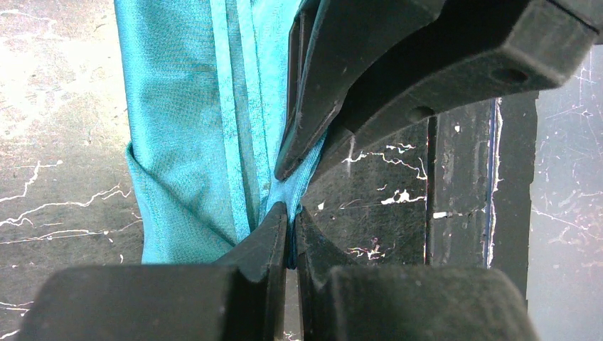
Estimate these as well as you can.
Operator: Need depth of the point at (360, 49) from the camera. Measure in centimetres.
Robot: Roughly 8.3 centimetres.
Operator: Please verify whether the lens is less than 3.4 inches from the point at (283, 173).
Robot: No.
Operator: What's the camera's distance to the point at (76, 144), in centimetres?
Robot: Roughly 17.4 centimetres.
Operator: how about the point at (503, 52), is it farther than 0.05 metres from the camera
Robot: Yes.
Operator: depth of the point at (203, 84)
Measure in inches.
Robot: Roughly 7.3 inches.
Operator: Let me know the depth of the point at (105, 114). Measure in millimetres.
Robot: Roughly 177 millimetres.
